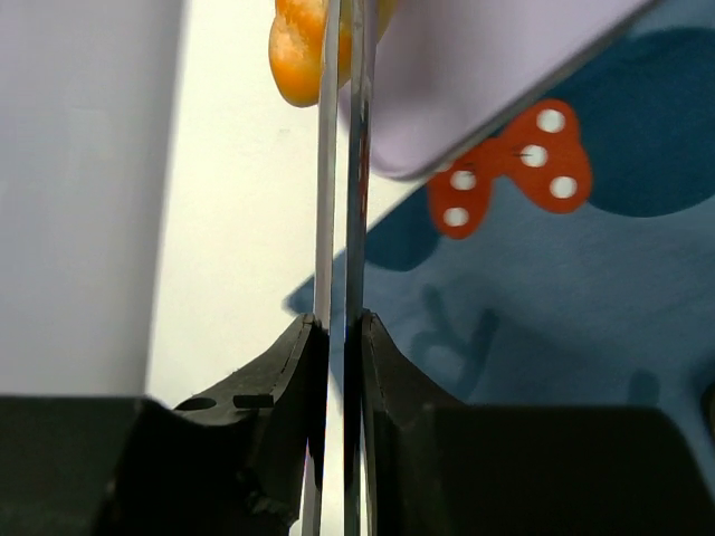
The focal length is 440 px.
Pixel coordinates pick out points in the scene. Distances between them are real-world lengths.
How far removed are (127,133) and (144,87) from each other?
0.048m

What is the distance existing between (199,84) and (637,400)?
1.322 feet

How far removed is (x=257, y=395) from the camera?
0.079m

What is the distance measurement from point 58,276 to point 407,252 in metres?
0.394

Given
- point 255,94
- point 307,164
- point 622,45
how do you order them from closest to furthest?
1. point 622,45
2. point 307,164
3. point 255,94

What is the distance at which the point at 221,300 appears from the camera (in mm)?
404

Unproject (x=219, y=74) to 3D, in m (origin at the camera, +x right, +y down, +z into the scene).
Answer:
(-0.117, -0.170, 0.369)

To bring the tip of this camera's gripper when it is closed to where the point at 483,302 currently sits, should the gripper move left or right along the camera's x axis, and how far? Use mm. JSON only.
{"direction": "right", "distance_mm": 71}

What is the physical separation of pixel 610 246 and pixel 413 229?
0.098 meters

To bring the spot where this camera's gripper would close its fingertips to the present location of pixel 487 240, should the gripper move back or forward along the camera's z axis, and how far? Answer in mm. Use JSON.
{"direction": "forward", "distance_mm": 72}

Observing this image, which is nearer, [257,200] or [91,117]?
[257,200]

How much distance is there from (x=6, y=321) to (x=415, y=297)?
0.431 metres

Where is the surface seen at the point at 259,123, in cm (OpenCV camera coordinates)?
(-7.6, -11.8, 34.0)

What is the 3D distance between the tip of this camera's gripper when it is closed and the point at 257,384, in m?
0.066

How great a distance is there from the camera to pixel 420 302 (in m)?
0.251

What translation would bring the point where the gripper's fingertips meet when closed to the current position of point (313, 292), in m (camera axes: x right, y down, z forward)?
(-0.025, -0.004, 0.159)

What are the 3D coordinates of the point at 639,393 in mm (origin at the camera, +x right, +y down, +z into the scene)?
(119, 50, 183)

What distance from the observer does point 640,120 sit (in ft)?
0.569

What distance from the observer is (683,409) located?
17.3cm

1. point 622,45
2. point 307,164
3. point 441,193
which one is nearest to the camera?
point 622,45

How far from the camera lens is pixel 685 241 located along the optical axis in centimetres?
16.9

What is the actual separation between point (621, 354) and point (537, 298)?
4.2 centimetres

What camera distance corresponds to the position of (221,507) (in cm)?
5.2

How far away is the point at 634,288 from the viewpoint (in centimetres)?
18.2

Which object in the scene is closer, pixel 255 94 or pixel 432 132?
pixel 432 132

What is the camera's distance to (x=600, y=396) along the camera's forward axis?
0.193 m
